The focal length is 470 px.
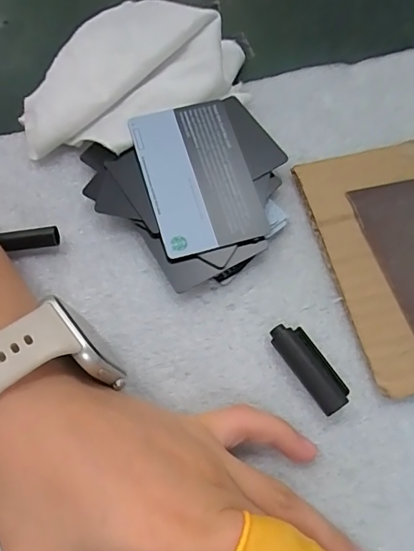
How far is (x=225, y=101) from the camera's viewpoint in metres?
0.267

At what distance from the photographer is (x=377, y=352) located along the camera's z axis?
220 mm

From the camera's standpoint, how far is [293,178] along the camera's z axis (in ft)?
0.848

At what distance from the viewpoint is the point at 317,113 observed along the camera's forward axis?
277 millimetres

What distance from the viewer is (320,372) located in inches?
8.32

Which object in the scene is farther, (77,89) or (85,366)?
(77,89)

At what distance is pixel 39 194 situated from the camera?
254mm

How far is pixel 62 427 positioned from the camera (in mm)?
154

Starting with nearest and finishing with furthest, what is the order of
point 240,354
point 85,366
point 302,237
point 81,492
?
1. point 81,492
2. point 85,366
3. point 240,354
4. point 302,237

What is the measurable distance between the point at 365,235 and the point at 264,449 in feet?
0.384

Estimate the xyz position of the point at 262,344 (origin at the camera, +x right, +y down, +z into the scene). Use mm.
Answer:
(26, 33, 224)

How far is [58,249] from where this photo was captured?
0.783ft

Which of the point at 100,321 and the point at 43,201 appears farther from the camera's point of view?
the point at 43,201

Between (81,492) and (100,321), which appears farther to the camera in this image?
(100,321)

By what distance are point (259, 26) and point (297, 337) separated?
0.694ft

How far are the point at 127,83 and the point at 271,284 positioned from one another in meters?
0.139

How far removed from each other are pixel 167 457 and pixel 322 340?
0.102 m

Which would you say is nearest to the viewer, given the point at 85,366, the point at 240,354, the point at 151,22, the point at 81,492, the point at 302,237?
the point at 81,492

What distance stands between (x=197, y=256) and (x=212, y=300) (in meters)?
0.023

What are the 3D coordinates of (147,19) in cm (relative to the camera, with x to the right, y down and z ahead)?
(-3.5, -14.9, 28.2)

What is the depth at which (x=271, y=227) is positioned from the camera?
24.4 cm

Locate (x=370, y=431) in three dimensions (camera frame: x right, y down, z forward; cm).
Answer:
(7.3, 7.0, 20.9)

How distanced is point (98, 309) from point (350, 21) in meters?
0.247
